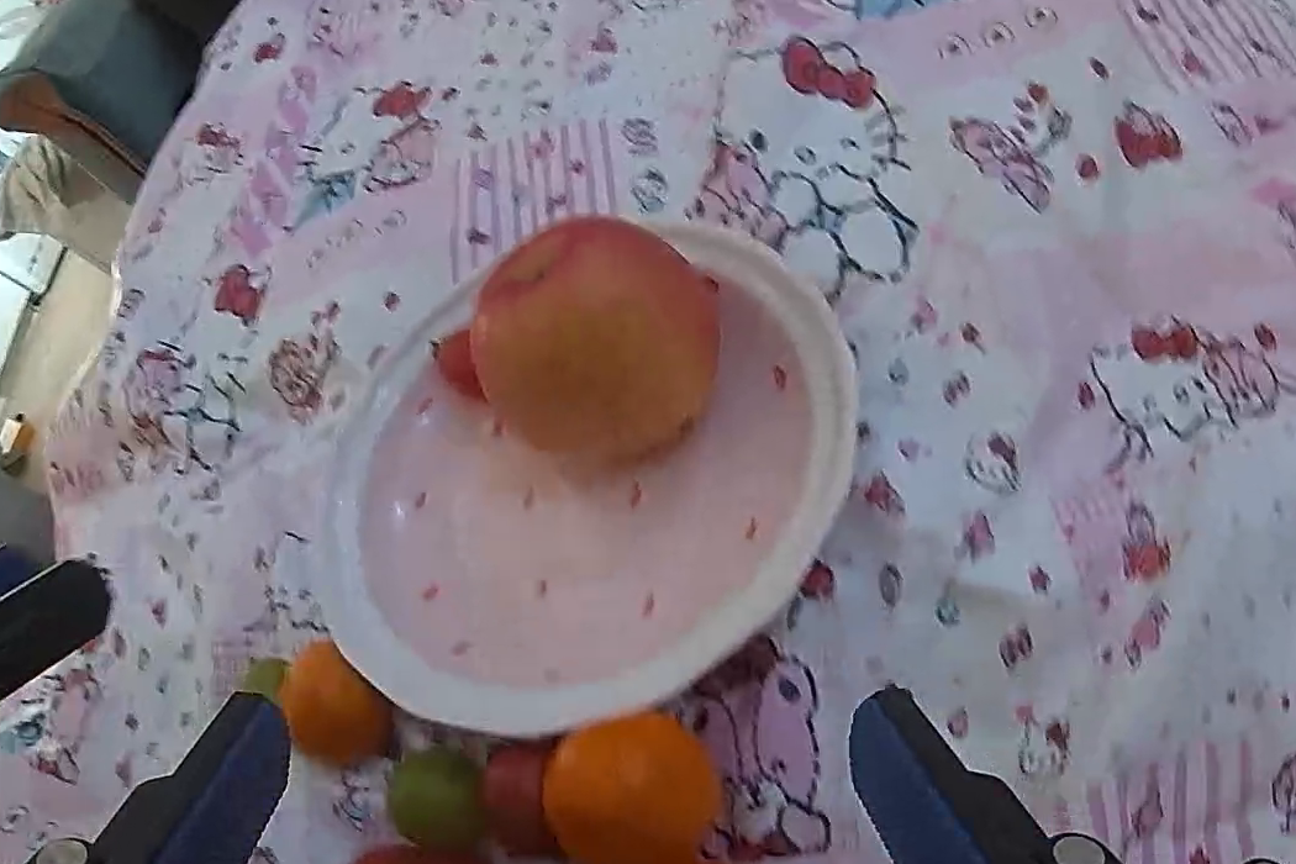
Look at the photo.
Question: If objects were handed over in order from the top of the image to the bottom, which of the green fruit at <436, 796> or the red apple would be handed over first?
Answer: The red apple

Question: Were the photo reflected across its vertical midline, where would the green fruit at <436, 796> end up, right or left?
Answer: Right

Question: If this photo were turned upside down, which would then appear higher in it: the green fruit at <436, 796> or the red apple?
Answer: The green fruit

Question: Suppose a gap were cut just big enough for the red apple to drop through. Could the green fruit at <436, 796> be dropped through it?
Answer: Yes

